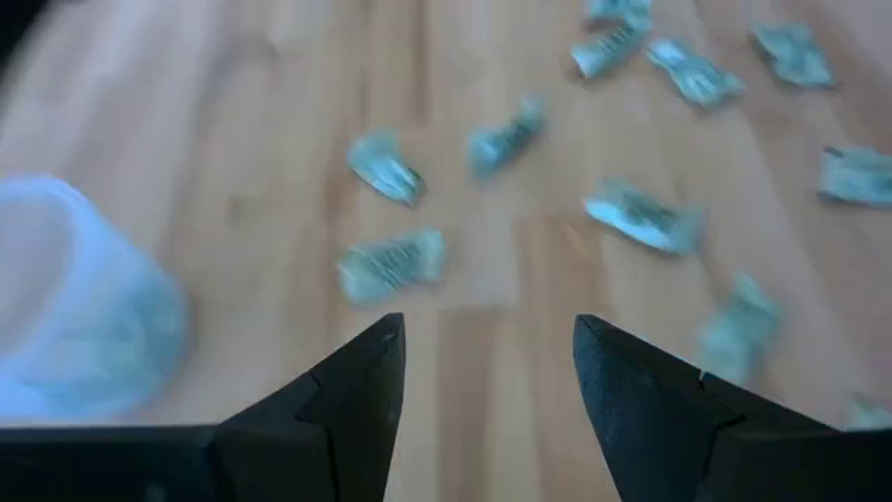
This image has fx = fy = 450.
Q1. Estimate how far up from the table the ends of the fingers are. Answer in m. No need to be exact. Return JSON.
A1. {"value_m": 0.11}

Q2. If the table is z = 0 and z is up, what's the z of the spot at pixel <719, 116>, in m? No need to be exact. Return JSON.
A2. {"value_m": 0.00}

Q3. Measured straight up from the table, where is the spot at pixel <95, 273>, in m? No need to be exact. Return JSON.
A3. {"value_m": 0.08}

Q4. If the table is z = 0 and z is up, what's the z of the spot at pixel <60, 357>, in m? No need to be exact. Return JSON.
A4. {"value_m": 0.07}

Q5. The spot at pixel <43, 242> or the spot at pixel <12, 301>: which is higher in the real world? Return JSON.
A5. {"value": "spot at pixel <43, 242>"}

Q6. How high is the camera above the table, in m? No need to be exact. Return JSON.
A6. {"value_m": 0.21}

